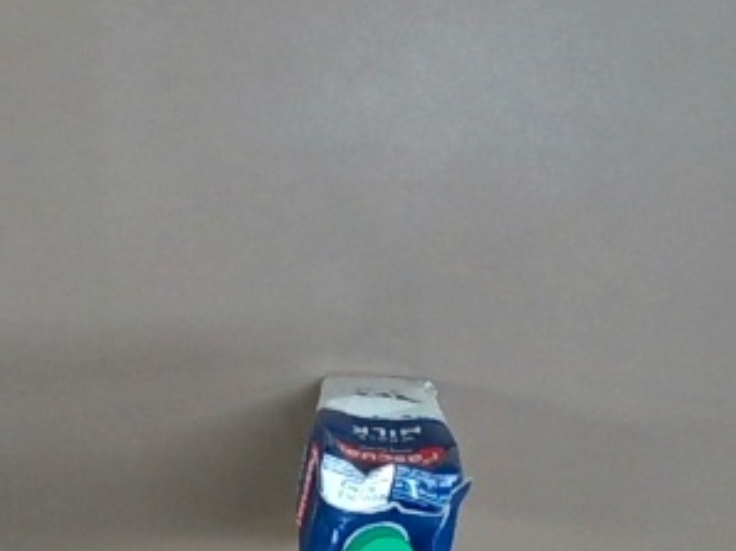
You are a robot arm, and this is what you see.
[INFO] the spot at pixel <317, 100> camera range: 23.9 inches.
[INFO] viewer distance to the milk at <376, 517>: 16.7 inches.
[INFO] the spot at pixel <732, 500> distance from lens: 25.5 inches.
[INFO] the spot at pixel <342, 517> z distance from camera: 16.7 inches.
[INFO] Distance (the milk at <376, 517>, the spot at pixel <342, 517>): 0.6 inches.
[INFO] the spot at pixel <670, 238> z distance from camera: 24.8 inches.
